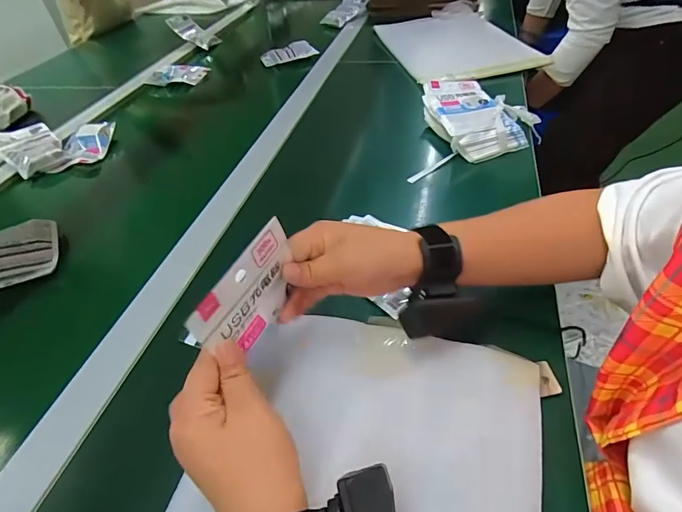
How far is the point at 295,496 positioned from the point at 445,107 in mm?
610

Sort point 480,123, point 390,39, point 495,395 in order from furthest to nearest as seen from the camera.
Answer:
point 390,39
point 480,123
point 495,395

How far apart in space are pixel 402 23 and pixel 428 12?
140 millimetres

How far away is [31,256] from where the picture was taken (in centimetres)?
52.6

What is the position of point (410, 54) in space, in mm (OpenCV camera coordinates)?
(191, -557, 1118)

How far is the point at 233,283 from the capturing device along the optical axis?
10.67 inches

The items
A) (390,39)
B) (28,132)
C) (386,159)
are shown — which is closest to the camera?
(28,132)

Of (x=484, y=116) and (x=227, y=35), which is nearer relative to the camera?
(x=484, y=116)

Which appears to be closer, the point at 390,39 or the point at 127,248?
the point at 127,248

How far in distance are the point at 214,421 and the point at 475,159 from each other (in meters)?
0.514

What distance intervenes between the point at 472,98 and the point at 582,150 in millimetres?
540

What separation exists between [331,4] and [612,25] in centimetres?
110.6

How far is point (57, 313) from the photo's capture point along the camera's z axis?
28.42 inches

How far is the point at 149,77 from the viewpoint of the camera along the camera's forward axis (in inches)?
37.86

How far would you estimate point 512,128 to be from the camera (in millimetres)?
617

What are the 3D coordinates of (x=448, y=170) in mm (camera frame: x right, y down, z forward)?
(160, -127, 604)

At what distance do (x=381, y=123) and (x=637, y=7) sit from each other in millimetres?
629

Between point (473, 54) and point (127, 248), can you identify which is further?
point (473, 54)

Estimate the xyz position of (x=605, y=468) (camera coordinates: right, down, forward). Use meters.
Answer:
(0.194, 0.156, 0.297)

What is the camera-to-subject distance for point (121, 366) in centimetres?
46.3

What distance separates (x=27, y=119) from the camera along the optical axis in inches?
35.01

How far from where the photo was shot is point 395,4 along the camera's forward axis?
1141mm

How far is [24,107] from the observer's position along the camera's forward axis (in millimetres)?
868
